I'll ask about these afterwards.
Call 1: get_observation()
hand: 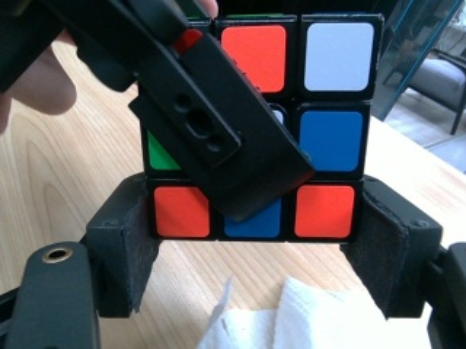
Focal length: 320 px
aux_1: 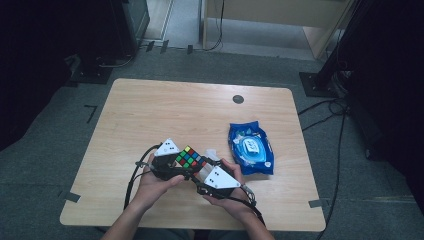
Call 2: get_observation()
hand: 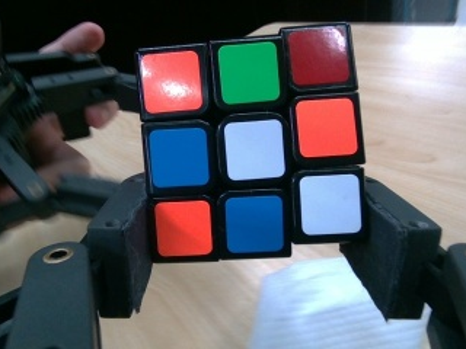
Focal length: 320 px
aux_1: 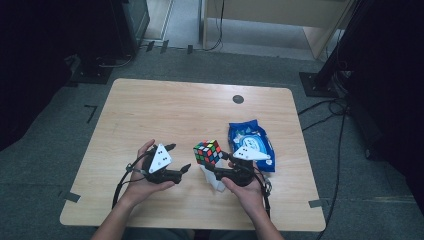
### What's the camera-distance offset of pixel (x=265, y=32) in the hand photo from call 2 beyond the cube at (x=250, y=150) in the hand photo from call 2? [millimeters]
501 mm

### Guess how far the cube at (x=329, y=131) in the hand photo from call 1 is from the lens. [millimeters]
80 mm

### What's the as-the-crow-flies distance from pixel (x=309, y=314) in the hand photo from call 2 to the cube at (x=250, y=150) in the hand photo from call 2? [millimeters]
137 mm

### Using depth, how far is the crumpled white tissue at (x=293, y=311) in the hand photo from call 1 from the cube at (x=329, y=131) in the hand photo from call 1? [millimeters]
141 mm

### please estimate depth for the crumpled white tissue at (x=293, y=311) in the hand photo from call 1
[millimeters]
186 mm

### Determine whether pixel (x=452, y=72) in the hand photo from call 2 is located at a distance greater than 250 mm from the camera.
yes

